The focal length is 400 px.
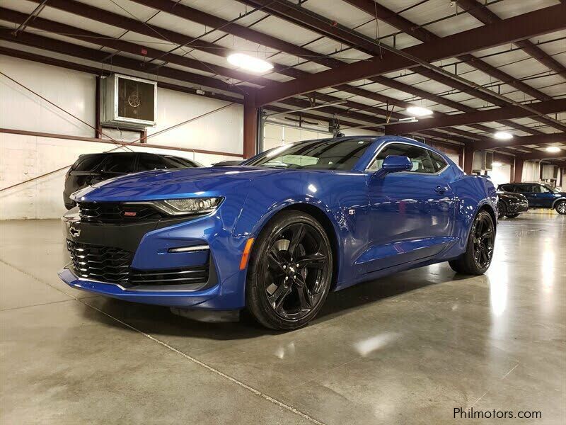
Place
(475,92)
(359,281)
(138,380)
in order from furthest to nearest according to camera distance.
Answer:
1. (475,92)
2. (359,281)
3. (138,380)

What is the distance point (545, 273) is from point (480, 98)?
41.7ft

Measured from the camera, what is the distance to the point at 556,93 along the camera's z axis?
14.8 meters

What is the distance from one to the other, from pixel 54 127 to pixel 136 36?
3251 millimetres

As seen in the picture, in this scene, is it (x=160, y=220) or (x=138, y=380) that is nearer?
(x=138, y=380)

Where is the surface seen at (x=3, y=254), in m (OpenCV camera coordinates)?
(-3.11, 0.47, 4.50)

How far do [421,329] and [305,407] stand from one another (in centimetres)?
114

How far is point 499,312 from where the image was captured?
8.84 ft

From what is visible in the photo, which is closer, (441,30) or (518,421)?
(518,421)

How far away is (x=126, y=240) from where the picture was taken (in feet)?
6.59

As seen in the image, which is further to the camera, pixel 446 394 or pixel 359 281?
pixel 359 281

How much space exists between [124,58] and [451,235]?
10.8 m

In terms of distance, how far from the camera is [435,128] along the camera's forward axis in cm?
1834

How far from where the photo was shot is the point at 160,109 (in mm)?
12500

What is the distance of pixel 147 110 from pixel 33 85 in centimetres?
277

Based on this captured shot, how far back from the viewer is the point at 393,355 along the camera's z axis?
1926 mm

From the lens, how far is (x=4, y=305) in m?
2.60

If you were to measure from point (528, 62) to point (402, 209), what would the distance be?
11.3 metres

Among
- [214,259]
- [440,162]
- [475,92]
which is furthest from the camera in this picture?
[475,92]

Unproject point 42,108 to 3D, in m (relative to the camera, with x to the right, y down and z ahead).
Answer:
(-6.15, -2.65, 10.31)

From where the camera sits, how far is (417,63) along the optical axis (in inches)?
388

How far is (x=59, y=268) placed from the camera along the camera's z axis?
381 cm

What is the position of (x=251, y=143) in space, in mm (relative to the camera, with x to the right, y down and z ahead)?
(-1116, -2446, 14312)
